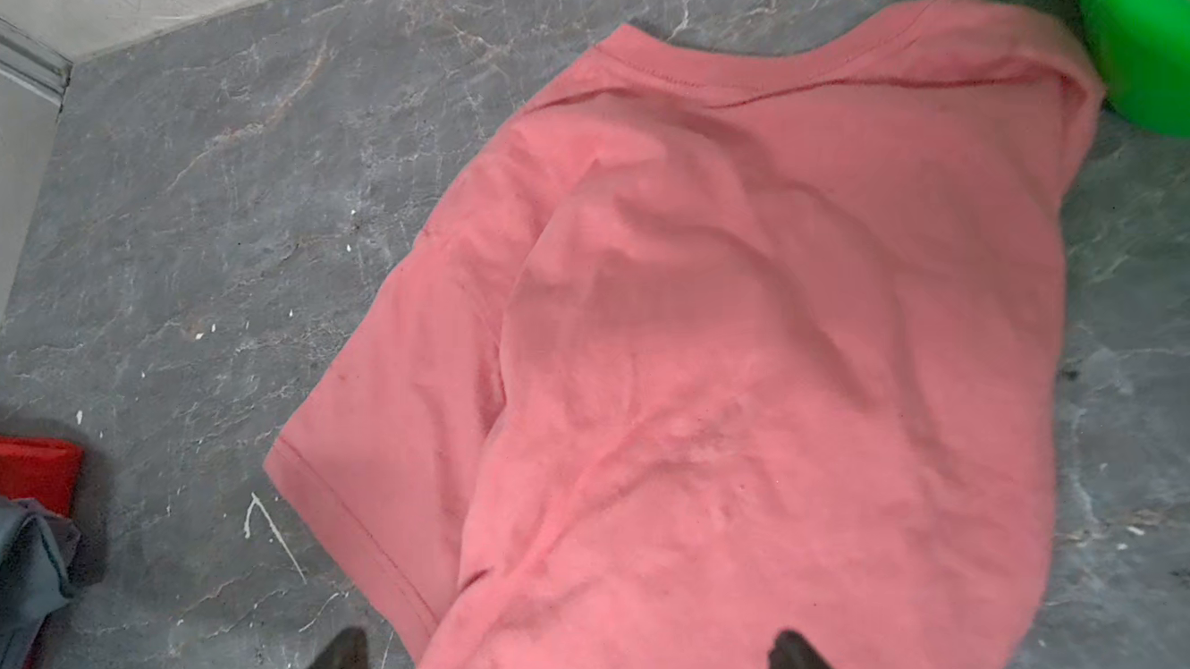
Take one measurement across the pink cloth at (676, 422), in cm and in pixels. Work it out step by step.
Actual size ≈ 38.6 cm
Opposite edges: (289, 422), (1050, 422)
Apparent size = 1050 - 289 = 761 px
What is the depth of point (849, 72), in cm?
30.0
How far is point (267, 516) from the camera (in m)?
0.37
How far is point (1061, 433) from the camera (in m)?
0.24
